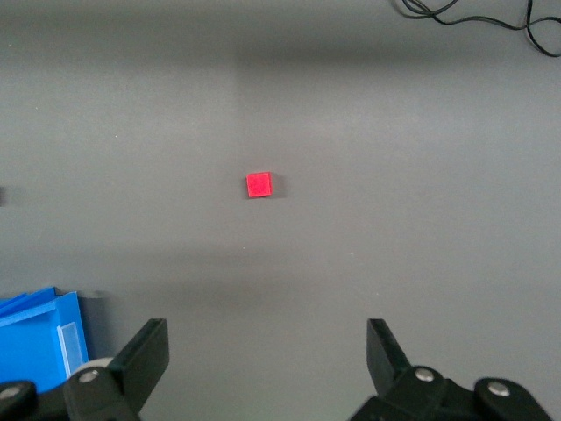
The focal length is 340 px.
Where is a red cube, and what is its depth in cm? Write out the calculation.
Location: (259, 181)
Endpoints: (258, 172), (261, 196)
Size in the image = sqrt((261 - 258)^2 + (196 - 172)^2) = 24 px
Real size ≈ 4.0 cm
Depth = focal length * real size / size in the image = 340 * 4.0 / 24 = 56.7 cm
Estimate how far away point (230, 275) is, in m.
0.616
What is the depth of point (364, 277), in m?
0.603
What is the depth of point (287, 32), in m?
0.550
